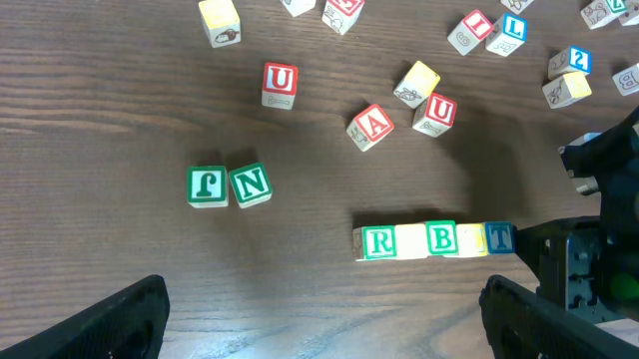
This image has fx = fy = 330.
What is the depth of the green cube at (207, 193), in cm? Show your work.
True size ≈ 3.3 cm
Edges: (206, 167), (208, 208)
Size in pixels = √((208 - 206)² + (208 - 167)²) = 41 px
Depth = focal length × true size / size in pixels = 330 × 3.3 / 41 = 26.6 cm
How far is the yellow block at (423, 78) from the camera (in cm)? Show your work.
True size ≈ 2.9 cm
Edges: (411, 70), (434, 87)
Size in pixels = √((434 - 411)² + (87 - 70)²) = 29 px
Depth = focal length × true size / size in pixels = 330 × 2.9 / 29 = 33.0 cm
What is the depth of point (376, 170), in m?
0.33
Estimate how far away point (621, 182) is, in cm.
20.3
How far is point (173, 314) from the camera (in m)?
0.26
